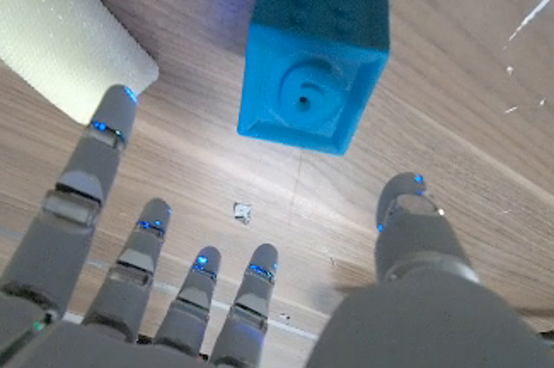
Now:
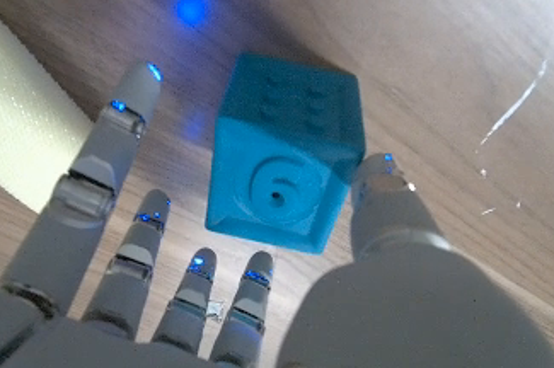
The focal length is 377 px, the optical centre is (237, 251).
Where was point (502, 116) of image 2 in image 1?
[533, 9]
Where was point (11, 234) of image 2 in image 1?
[52, 143]
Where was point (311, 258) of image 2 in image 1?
[333, 160]
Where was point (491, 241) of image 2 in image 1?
[511, 140]
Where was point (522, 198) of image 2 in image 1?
[546, 95]
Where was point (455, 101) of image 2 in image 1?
out of view
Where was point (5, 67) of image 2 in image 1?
out of view
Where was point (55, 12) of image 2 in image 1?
out of view
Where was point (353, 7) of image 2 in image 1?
out of view
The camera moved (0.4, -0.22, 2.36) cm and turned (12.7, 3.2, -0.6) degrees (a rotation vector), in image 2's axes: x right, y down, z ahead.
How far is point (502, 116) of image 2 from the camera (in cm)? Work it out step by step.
In image 1: (533, 9)
Lens distortion: small, but non-square pixels can throw off triangulation
Estimated depth ≈ 16.9 cm
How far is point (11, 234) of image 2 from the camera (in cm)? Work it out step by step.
In image 1: (52, 143)
Lens distortion: small, but non-square pixels can throw off triangulation
Estimated depth ≈ 27.8 cm
